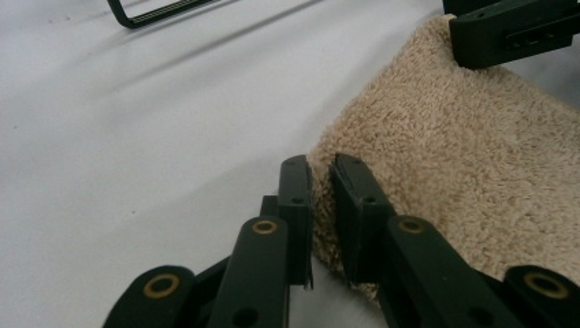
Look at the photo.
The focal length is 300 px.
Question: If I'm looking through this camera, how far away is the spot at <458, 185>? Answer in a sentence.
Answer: The camera sees the spot at <458, 185> at a depth of 4.0 inches.

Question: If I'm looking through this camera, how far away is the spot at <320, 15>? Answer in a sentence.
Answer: The camera sees the spot at <320, 15> at a depth of 6.2 inches.

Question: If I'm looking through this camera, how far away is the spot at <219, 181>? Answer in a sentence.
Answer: The camera sees the spot at <219, 181> at a depth of 4.4 inches.

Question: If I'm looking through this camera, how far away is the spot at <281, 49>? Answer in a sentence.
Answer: The camera sees the spot at <281, 49> at a depth of 5.6 inches.

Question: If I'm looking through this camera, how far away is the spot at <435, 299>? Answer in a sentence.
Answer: The camera sees the spot at <435, 299> at a depth of 1.9 inches.

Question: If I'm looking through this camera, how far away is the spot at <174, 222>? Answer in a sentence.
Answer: The camera sees the spot at <174, 222> at a depth of 4.1 inches.

